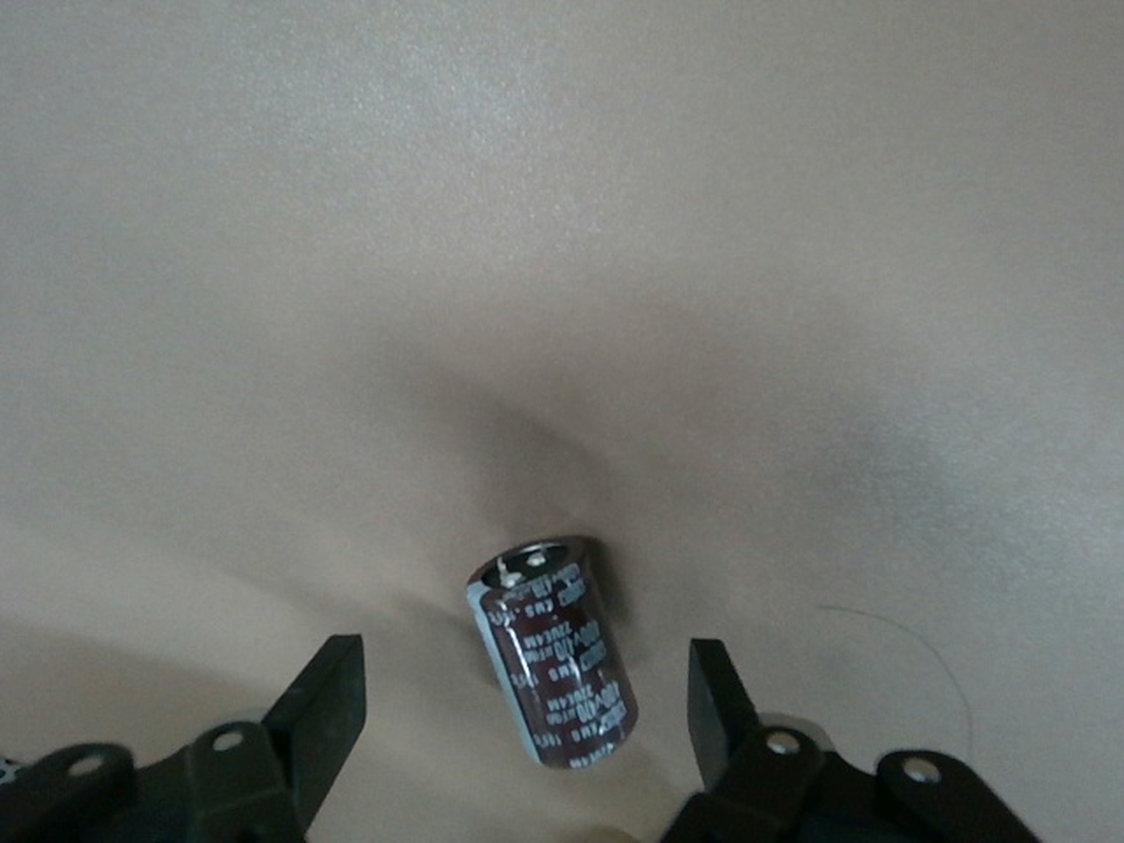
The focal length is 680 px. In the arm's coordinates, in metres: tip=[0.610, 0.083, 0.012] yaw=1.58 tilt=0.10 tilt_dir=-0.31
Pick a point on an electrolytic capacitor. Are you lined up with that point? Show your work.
Electrolytic capacitor: pixel (554, 654)
Spot straight below the gripper: (524, 686)
Gap right in the image ~ 0.008 m
Gap up in the image ~ 0.014 m
Image right, in the arm's axes = (cos(yaw), sin(yaw)) = (cos(1.58), sin(1.58)) = (-0.009, 1.000)
Image up, in the arm's axes = (-sin(yaw), cos(yaw)) = (-1.000, -0.009)
Move = gap right * image right + gap up * image up = 0.008 * (-0.009, 1.000) + 0.014 * (-1.000, -0.009) = (-0.014, 0.008) m
New position = tip + move = (0.610, 0.083) + (-0.014, 0.008) = (0.596, 0.091) m
Length of the move = sqrt((-0.014)**2 + 0.008**2) = 0.016 m
Lined up (within 0.02 m)? 0.016 < 0.02, so yes
